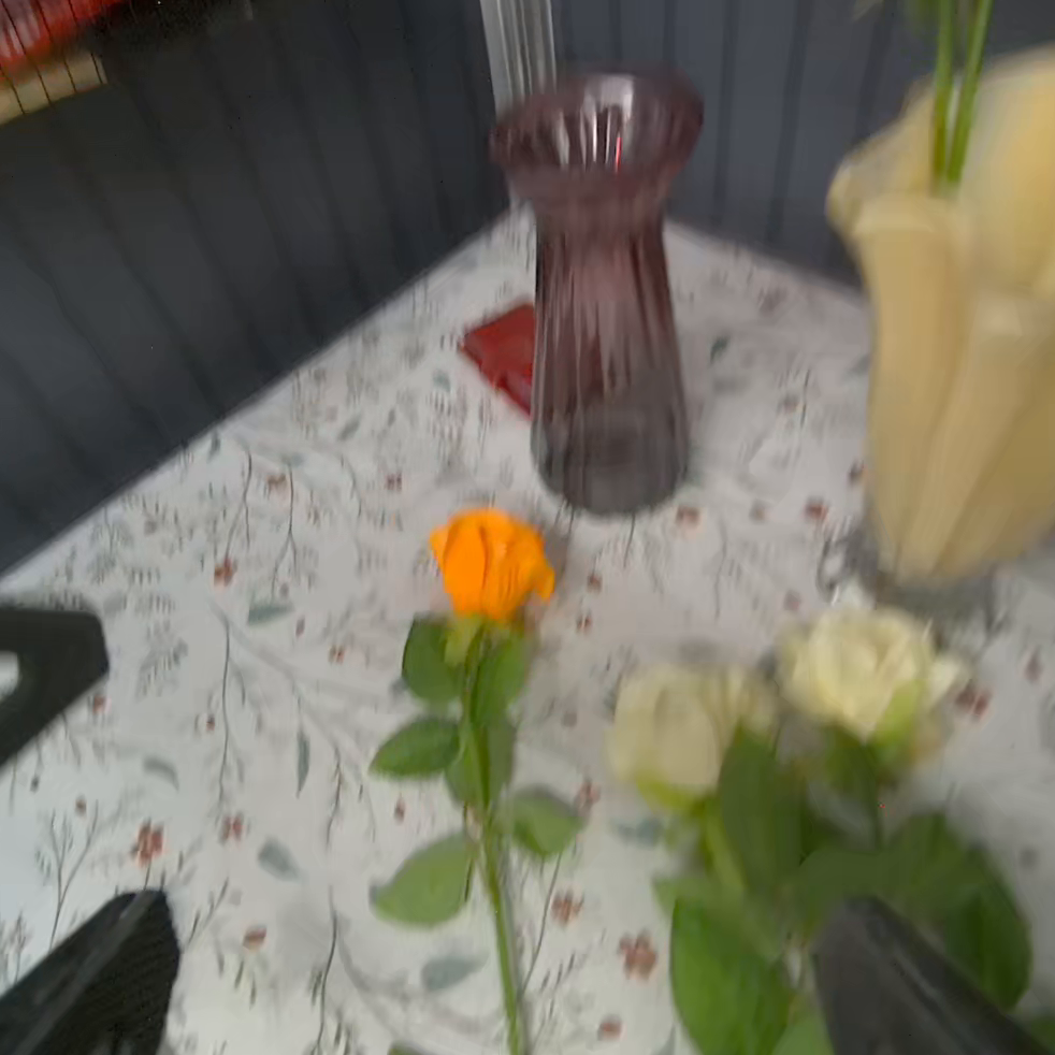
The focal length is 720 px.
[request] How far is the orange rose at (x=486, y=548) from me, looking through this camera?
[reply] The depth is 39.4 centimeters.
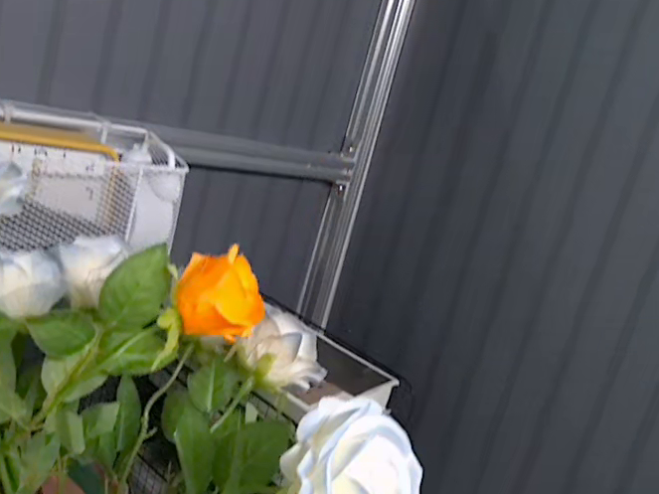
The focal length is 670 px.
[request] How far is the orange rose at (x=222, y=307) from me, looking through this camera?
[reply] The depth is 43.7 centimeters.
